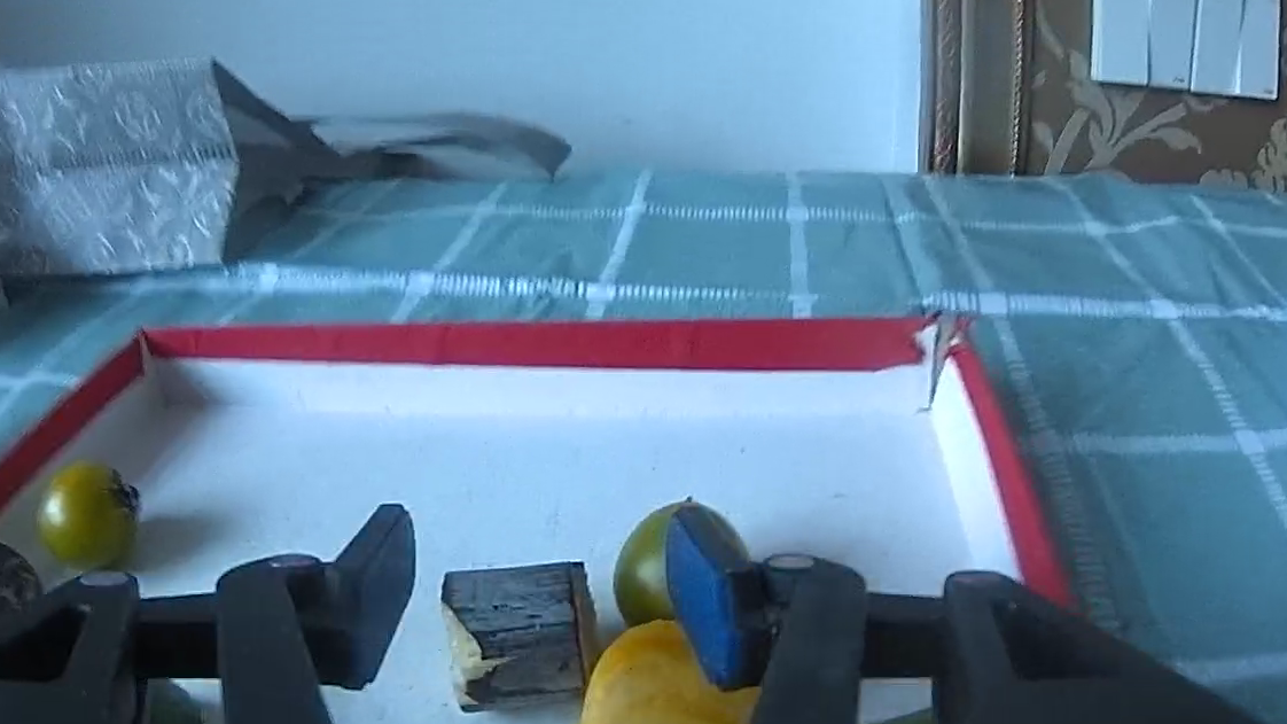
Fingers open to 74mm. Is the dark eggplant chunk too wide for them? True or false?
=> false
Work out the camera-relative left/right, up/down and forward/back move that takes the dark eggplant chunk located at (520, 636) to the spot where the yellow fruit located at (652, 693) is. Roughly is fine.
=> 28mm right; 9mm down; 13mm back
